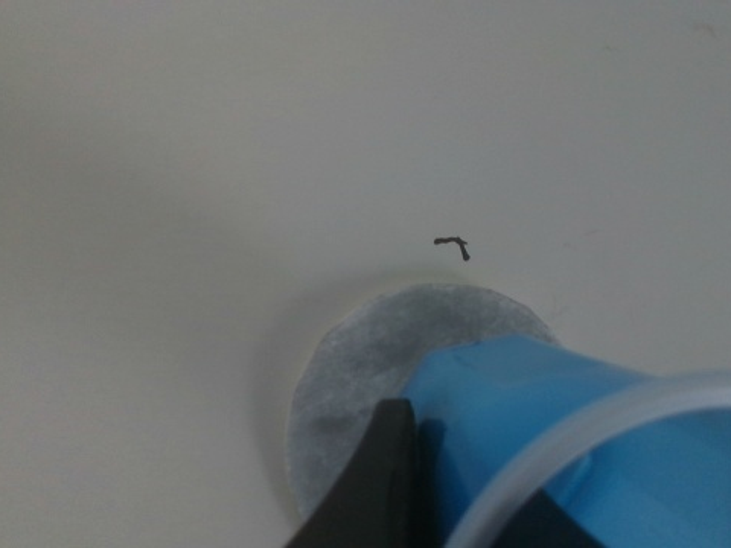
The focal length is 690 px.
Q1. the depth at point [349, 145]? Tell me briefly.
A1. About 22.0 cm from the camera.

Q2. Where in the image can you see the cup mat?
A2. [357, 373]

